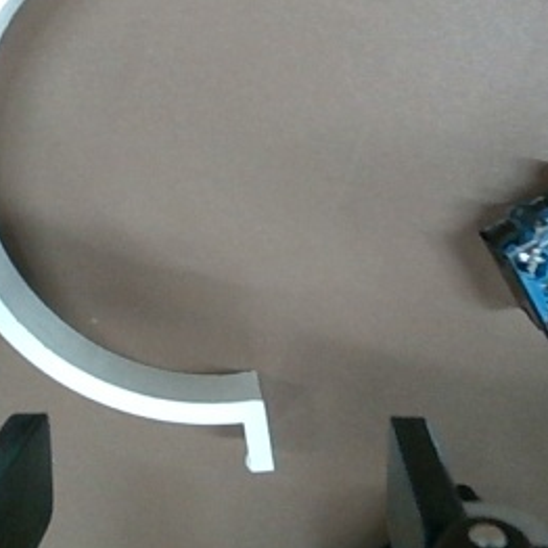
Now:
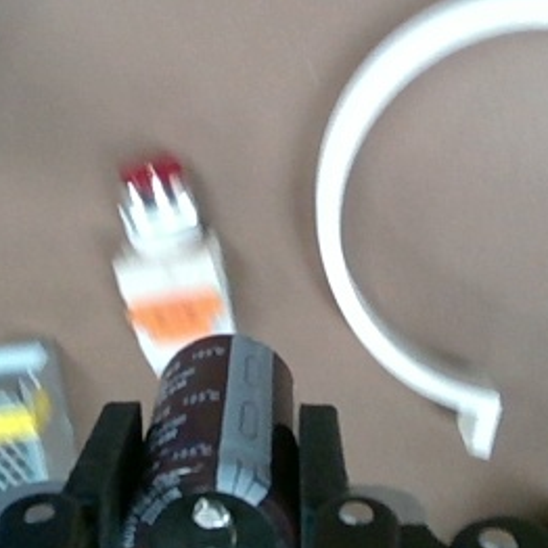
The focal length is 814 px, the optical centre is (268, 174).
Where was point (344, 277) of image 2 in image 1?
[10, 318]
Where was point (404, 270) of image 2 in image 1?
[112, 284]
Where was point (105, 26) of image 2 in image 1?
out of view
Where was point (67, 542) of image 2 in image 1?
on the gripper
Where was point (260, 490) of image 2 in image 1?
moved
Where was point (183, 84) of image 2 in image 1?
out of view
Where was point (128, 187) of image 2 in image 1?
out of view
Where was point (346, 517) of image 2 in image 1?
on the gripper
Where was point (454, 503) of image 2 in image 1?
[289, 533]
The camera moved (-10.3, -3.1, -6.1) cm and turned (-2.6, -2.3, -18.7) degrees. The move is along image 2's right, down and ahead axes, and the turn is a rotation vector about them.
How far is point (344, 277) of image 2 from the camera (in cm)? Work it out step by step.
Match in image 1: (10, 318)
Lens distortion: small
With the camera's turn undone = (10, 318) rotated by (2.6, 2.3, 18.7) degrees = (20, 196)
Shift in x = 20 − 344 = -324 px
Pixels from centre = 20 − 268 = -248 px
Depth = (focal length × move right − pixels from centre × move ahead) ÷ shift = (814 × (-10.3) − (-248) × (-6.1)) ÷ (-324) = (-8384.2 − 1512.8) ÷ (-324) = -9897 ÷ (-324) = 30.5 cm
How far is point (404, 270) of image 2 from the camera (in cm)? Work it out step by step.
Match in image 1: (112, 284)
Lens distortion: small
With the camera's turn undone = (112, 284) rotated by (2.6, 2.3, 18.7) degrees = (125, 197)
Shift in x = 125 − 404 = -279 px
Pixels from centre = 125 − 268 = -143 px
Depth = (focal length × move right − pixels from centre × move ahead) ÷ shift = (814 × (-10.3) − (-143) × (-6.1)) ÷ (-279) = (-8384.2 − 872.3) ÷ (-279) = -9256.5 ÷ (-279) = 33.2 cm
